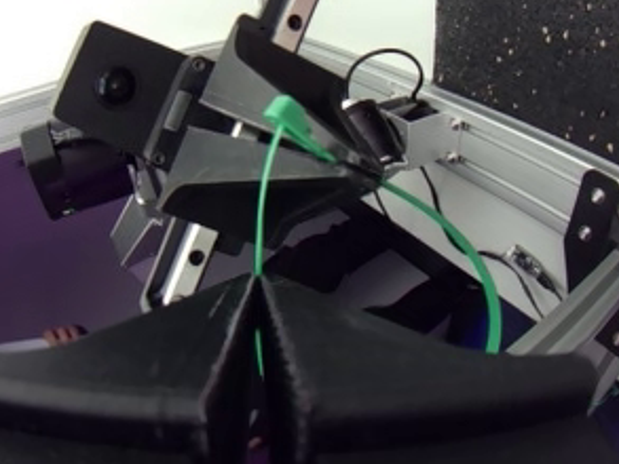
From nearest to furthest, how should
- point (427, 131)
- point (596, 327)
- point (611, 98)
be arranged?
point (596, 327) < point (611, 98) < point (427, 131)

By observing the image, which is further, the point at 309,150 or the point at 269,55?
the point at 269,55

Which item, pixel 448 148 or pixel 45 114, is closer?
pixel 448 148

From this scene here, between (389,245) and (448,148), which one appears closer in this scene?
(448,148)

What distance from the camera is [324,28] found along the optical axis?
0.687 m

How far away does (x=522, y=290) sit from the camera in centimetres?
53.2

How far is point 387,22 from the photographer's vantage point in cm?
56.7

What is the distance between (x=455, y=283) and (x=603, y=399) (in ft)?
3.544

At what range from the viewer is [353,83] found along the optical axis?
62.3 centimetres

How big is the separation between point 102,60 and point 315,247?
129.3 cm

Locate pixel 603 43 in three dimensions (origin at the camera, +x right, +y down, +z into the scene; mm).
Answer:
(256, -148, 331)

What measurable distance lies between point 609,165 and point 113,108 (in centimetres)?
40.0

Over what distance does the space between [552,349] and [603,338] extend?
208mm

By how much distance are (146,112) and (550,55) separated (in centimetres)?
37.1

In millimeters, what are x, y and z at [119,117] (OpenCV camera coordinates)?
(-75, -44, 175)

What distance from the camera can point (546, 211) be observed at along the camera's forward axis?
1.415ft

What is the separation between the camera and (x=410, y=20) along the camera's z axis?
1.739ft

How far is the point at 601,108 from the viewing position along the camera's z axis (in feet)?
1.179

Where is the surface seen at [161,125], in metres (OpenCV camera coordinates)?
(-0.057, -0.040, 0.175)

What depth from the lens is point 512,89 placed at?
0.438m

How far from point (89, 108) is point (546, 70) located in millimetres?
396

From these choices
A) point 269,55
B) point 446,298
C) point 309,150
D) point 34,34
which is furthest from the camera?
point 446,298

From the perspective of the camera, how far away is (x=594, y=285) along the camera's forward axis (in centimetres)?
29.0
